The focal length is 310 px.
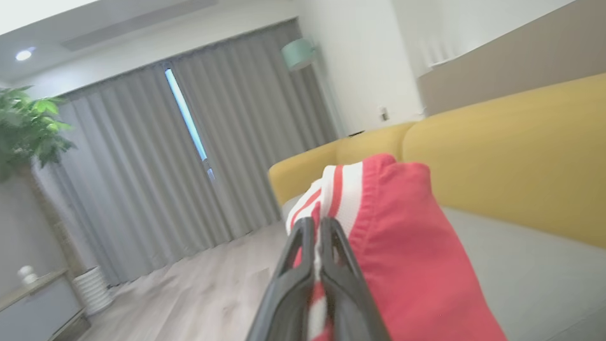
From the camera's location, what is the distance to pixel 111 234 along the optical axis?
3320 millimetres

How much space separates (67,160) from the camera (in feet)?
10.711

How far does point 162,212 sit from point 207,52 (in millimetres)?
1781

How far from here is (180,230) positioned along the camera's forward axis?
3.430 m

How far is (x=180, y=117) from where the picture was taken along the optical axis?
3.435m

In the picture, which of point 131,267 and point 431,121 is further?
point 131,267

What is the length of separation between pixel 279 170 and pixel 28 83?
266.2cm

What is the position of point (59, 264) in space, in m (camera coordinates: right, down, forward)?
(-2.201, 0.843, 2.757)

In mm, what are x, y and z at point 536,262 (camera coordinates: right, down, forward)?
(514, 201, 637)

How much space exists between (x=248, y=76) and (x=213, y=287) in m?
2.289

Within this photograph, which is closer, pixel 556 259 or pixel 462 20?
pixel 556 259

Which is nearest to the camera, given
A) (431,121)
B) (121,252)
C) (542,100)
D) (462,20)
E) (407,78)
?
(542,100)

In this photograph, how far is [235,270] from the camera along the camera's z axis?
242.2 cm

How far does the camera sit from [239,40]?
11.540ft

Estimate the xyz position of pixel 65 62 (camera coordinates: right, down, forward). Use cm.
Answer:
(-234.1, -106.8, 319.9)

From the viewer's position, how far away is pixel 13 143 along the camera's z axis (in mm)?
2399

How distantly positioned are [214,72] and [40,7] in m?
1.484

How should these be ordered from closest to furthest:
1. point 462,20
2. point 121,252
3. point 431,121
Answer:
point 431,121 < point 462,20 < point 121,252

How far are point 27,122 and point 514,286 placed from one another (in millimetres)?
3220

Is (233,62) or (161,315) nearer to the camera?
(161,315)

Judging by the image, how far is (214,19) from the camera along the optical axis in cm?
342.3

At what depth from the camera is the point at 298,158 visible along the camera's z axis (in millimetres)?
2821

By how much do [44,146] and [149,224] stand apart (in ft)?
4.021
